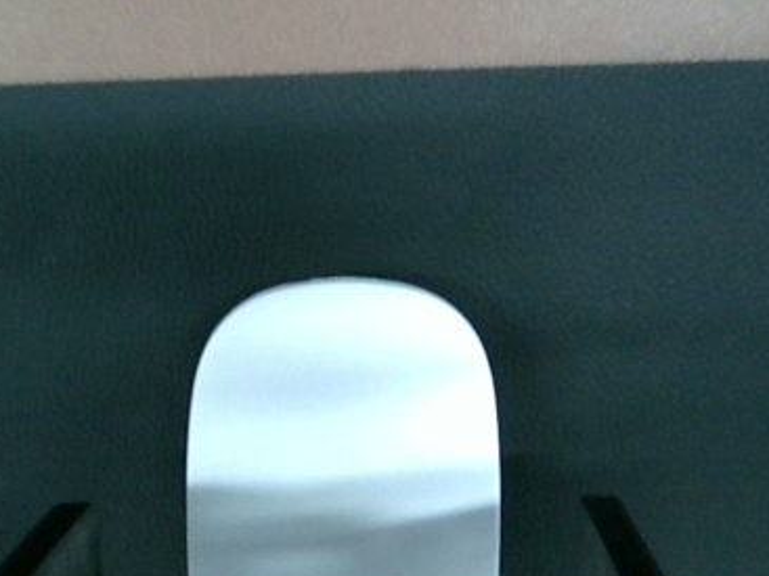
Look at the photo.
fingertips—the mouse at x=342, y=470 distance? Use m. About 0.015 m.
